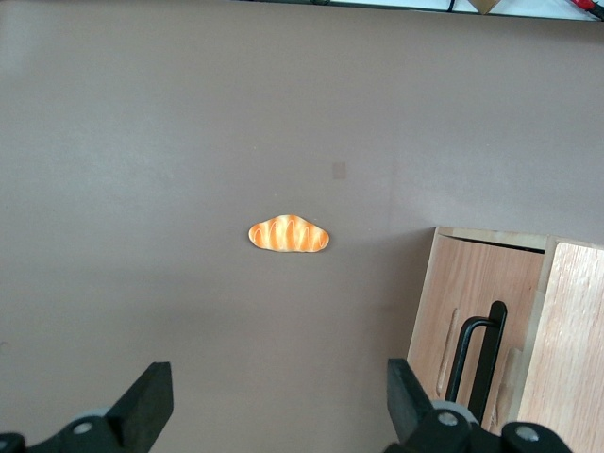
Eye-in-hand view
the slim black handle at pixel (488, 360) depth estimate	15.0 inches
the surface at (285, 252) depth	25.6 inches
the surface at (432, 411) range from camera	4.2 inches
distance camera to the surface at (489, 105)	24.8 inches
